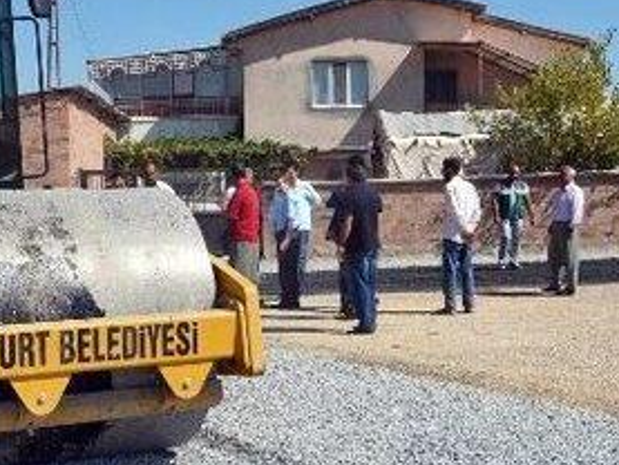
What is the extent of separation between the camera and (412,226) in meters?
26.1

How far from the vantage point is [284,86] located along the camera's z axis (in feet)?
143

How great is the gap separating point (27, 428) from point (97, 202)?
1.28 metres

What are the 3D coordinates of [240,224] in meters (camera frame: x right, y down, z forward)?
(-0.73, -0.08, 14.50)

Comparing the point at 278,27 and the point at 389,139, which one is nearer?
the point at 389,139

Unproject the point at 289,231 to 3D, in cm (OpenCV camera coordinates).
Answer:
(-23, -1, 1555)

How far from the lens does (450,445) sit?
7.55 m

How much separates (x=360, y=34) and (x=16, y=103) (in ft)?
117

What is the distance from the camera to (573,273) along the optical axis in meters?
17.3

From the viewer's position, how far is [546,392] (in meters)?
9.60

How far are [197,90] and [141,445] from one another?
151 feet

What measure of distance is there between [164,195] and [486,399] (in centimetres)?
291

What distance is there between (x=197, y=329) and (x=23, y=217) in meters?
1.06

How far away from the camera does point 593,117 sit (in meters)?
30.1

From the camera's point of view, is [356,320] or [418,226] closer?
[356,320]

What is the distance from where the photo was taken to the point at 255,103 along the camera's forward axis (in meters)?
43.8

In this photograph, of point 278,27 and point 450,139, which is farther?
point 278,27

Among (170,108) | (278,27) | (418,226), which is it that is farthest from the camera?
(170,108)

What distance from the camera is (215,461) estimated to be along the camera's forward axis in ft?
24.0

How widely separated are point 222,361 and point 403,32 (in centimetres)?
3750

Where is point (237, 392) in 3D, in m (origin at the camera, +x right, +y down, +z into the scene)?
(-0.49, 1.10, 9.41)

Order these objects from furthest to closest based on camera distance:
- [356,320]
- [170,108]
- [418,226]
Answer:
[170,108], [418,226], [356,320]

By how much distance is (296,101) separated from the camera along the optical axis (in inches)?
1719
